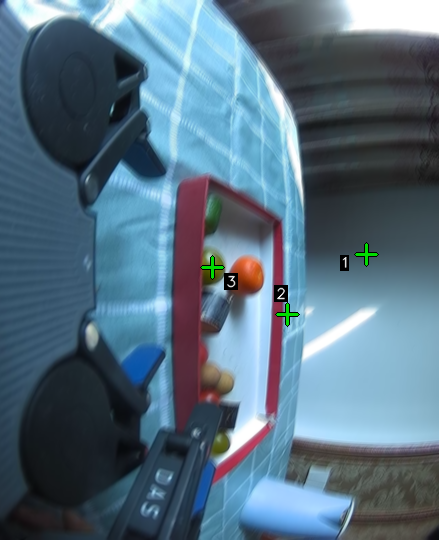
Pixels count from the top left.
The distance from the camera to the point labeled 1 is 105.4 cm.
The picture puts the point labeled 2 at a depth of 47.6 cm.
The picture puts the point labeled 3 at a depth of 21.6 cm.
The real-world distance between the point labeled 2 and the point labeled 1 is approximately 80.4 cm.
